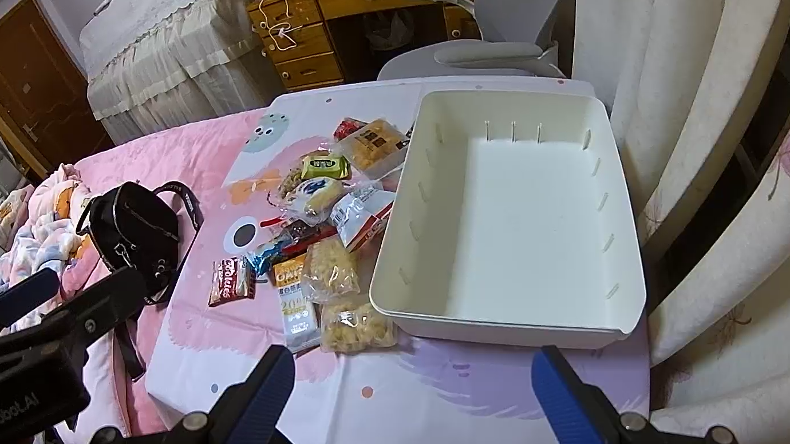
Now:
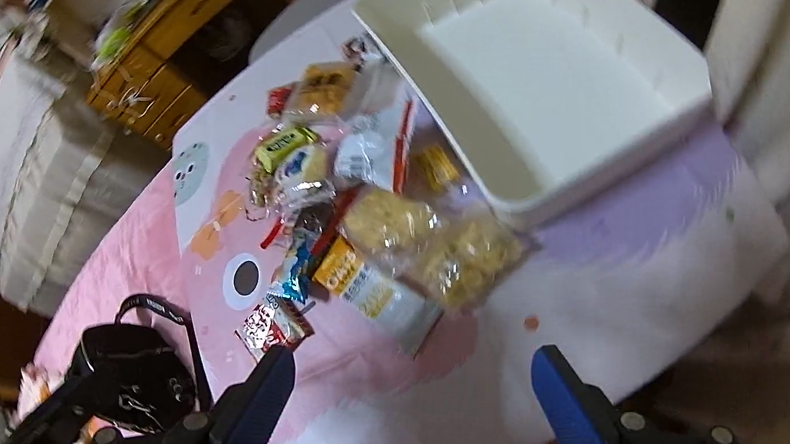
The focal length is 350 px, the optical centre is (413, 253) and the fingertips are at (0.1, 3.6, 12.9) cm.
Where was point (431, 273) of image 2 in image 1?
[328, 314]
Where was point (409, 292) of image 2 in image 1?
[312, 316]
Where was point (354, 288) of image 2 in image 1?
[288, 290]
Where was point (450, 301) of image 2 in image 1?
[329, 339]
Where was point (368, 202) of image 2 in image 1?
[332, 243]
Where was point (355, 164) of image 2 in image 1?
[338, 214]
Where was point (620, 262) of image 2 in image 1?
[458, 402]
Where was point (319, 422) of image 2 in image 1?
[217, 351]
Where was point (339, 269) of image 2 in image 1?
[289, 272]
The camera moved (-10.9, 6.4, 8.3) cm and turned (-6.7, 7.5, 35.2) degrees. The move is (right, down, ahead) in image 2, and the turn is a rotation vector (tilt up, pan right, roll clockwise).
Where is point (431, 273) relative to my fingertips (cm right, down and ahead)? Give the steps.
Same point in image 1: (328, 314)
Lens distortion: small
With the camera's turn undone = (328, 314) rotated by (6.7, -7.5, -35.2) degrees = (323, 328)
Disparity in x = 323 - 431 = -108 px
Pixels from centre = 323 - 413 = -90 px
Depth = (focal length * move right - pixels from centre * move ahead) / disparity = (350 * (-10.9) - (-90) * 8.3) / (-108) = (-3815 - (-747)) / (-108) = -3068 / (-108) = 28.4 cm
Right of the camera = (x - centre x) * depth / focal length = (431 - 413) * 28.4 / 350 = 1.5 cm
Down from the camera = (y - centre y) * depth / focal length = (273 - 253) * 28.4 / 350 = 1.6 cm
Offset = (right, down, depth) - fingertips = (1.5, 1.6, 28.4) - (0.1, 3.6, 12.9) = (1.4, -2.0, 15.5) cm
Would closing now pinch that exact spot? no
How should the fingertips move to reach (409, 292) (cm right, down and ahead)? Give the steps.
Same point in image 1: (312, 316)
Lens distortion: small
With the camera's turn undone = (312, 316) rotated by (6.7, -7.5, -35.2) degrees = (311, 339)
Disparity in x = 311 - 409 = -98 px
Pixels from centre = 311 - 413 = -102 px
Depth = (focal length * move right - pixels from centre * move ahead) / disparity = (350 * (-10.9) - (-102) * 8.3) / (-98) = (-3815 - (-846.6)) / (-98) = -2968.4 / (-98) = 30.3 cm
Right of the camera = (x - centre x) * depth / focal length = (409 - 413) * 30.3 / 350 = -0.3 cm
Down from the camera = (y - centre y) * depth / focal length = (292 - 253) * 30.3 / 350 = 3.4 cm
Offset = (right, down, depth) - fingertips = (-0.3, 3.4, 30.3) - (0.1, 3.6, 12.9) = (-0.4, -0.2, 17.4) cm
Would closing now pinch that exact spot? no
